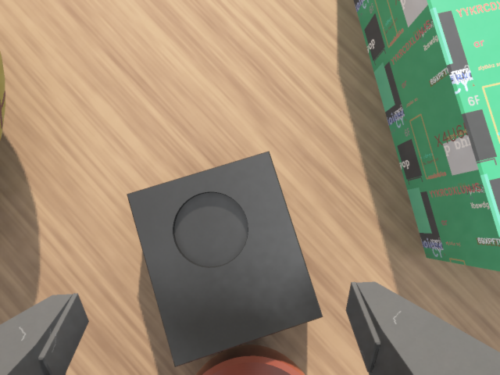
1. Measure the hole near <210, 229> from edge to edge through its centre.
32 millimetres
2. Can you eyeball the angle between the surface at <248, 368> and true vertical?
90 degrees
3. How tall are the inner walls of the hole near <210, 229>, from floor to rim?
4 millimetres
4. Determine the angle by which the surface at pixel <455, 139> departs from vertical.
0 degrees
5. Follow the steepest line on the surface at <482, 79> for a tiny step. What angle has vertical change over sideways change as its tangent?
0 degrees
